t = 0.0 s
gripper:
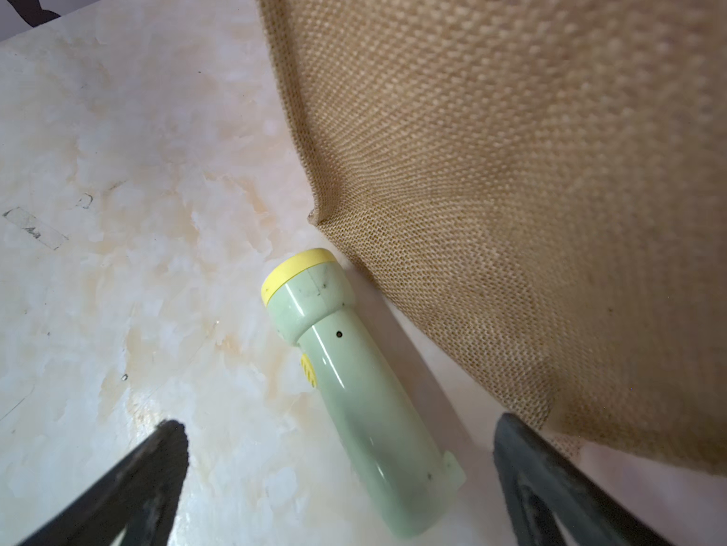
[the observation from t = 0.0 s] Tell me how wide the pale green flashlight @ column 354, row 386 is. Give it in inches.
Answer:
1.4 inches.
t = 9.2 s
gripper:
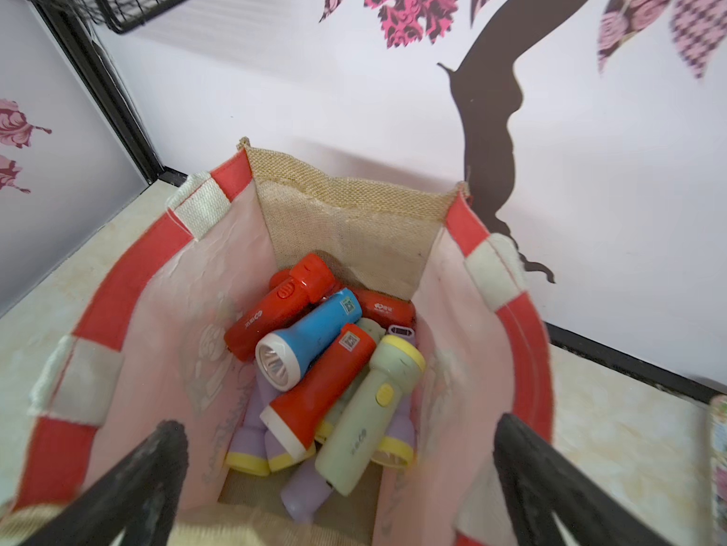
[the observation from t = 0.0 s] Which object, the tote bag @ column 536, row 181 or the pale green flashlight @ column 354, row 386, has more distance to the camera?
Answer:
The pale green flashlight.
